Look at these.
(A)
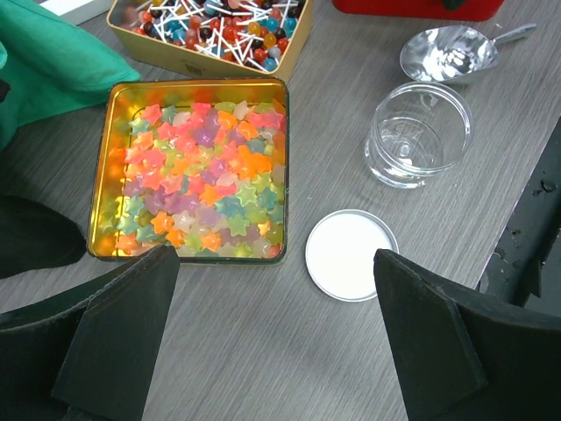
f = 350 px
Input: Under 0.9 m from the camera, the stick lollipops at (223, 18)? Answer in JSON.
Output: {"result": true}
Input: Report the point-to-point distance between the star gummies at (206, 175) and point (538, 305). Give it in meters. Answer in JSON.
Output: {"result_m": 0.329}
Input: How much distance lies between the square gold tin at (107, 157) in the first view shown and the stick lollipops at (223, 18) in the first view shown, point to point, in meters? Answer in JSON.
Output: {"result_m": 0.200}
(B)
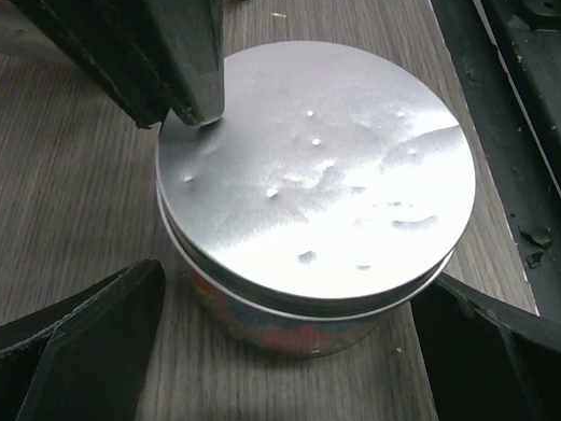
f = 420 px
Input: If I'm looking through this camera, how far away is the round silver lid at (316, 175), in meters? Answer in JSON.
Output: {"result_m": 0.103}
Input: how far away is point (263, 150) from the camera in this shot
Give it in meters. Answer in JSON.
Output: {"result_m": 0.106}
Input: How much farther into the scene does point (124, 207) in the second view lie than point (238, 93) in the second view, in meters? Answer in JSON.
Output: {"result_m": 0.056}
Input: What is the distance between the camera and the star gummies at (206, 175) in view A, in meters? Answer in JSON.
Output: {"result_m": 0.340}
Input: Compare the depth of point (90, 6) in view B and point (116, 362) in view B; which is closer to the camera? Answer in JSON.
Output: {"result": "point (90, 6) in view B"}
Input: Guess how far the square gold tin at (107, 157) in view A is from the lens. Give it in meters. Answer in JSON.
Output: {"result_m": 0.323}
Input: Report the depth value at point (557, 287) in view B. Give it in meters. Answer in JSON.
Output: {"result_m": 0.181}
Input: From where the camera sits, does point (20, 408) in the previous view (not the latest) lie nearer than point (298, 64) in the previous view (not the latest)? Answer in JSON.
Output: {"result": true}
